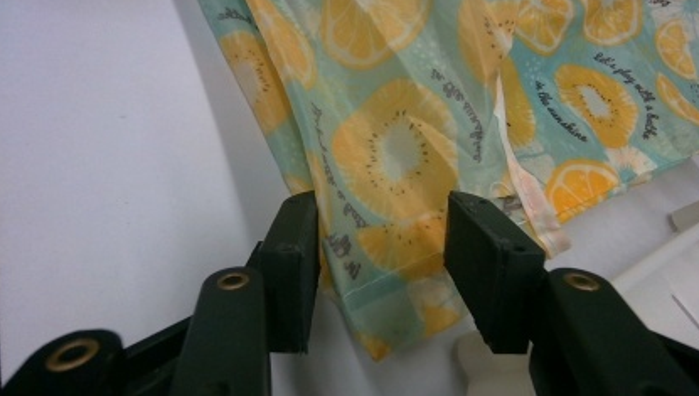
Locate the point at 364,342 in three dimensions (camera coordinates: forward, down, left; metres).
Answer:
(0.103, 0.041, -0.004)

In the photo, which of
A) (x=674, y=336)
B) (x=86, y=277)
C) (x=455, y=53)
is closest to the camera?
(x=86, y=277)

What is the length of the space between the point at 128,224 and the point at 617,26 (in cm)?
24.1

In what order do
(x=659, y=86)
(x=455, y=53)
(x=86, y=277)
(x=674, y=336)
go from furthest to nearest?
(x=659, y=86)
(x=674, y=336)
(x=455, y=53)
(x=86, y=277)

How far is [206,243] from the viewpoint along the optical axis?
115 millimetres

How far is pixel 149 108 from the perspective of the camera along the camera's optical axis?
131 millimetres

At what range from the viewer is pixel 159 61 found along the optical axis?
14.2 cm

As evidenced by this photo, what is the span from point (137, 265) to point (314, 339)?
0.056 m

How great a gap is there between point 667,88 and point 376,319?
19.0 cm

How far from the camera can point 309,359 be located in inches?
4.28

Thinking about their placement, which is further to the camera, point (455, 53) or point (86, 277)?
point (455, 53)

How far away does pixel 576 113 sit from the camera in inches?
6.24

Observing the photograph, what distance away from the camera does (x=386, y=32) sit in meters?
0.123

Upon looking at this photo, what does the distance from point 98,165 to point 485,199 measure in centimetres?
11.7

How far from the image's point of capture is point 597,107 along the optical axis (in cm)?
17.0

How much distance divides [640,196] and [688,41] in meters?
0.084

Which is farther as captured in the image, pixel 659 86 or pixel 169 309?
pixel 659 86

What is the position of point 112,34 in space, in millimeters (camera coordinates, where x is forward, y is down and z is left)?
(141, -63, 92)

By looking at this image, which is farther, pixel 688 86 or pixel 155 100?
pixel 688 86

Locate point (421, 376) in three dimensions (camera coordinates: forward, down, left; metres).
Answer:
(0.117, 0.057, -0.023)

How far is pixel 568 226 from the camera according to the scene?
170mm

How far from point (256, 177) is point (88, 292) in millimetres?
60

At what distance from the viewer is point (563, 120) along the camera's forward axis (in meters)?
0.155
